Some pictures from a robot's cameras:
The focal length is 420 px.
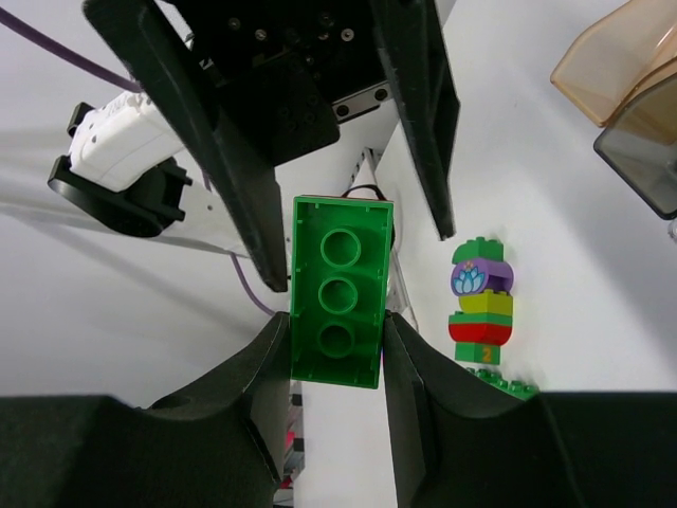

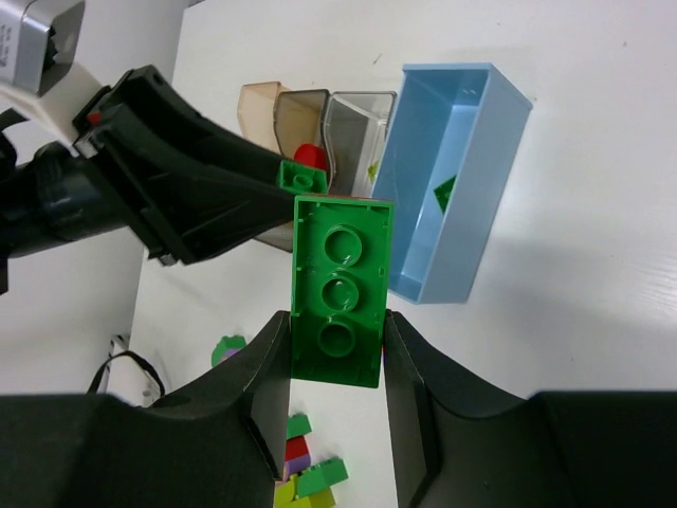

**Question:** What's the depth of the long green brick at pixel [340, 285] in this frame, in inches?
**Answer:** 5.4 in.

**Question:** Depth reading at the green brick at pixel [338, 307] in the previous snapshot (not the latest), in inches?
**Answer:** 5.5 in.

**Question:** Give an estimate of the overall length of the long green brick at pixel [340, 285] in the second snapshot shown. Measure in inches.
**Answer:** 2.4 in.

